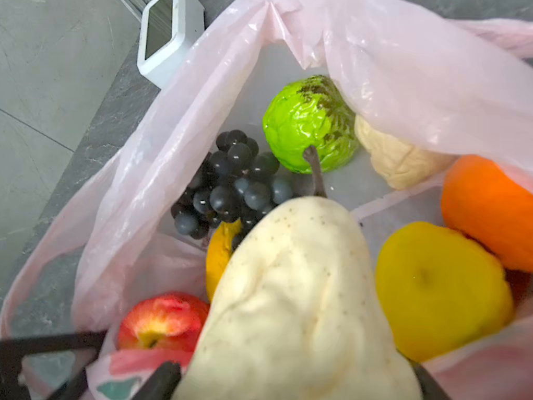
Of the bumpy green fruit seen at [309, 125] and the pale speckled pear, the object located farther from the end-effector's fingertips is the bumpy green fruit.
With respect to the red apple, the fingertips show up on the right side of the frame.
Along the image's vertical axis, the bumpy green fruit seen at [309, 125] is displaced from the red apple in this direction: up.
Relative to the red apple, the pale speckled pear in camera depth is closer.
